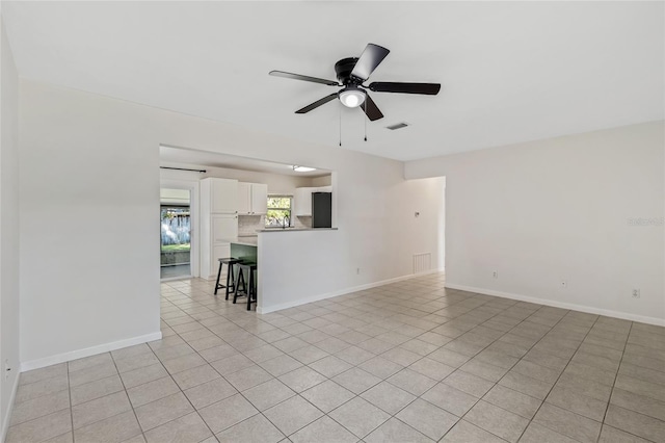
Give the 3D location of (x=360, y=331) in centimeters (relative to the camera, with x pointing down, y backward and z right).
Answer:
(135, -362, 34)

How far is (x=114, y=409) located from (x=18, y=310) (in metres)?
1.38

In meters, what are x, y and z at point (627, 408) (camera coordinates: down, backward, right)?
(1.36, -2.14, 2.14)

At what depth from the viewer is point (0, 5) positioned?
1771 mm

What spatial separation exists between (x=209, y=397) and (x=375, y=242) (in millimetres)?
4276

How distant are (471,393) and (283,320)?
8.02 ft

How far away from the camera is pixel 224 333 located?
3547 mm

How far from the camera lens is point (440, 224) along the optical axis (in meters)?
7.72

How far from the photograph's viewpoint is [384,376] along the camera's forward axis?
8.41ft

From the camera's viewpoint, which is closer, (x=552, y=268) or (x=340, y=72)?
(x=340, y=72)

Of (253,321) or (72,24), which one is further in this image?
(253,321)

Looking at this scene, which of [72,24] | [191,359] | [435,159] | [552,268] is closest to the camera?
[72,24]

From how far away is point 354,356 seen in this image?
2957 mm

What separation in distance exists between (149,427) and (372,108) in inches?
117

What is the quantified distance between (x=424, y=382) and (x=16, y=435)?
2.85m

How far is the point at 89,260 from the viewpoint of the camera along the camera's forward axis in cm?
298

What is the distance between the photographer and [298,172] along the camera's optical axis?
24.8 ft

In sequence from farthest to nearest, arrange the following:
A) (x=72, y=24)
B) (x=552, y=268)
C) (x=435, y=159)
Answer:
(x=435, y=159)
(x=552, y=268)
(x=72, y=24)

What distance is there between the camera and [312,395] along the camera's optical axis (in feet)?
7.53

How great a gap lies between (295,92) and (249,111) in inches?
32.7

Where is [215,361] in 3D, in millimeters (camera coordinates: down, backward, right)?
(1349, -2840, -1129)

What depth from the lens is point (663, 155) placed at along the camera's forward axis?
12.4ft

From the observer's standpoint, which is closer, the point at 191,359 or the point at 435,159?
the point at 191,359
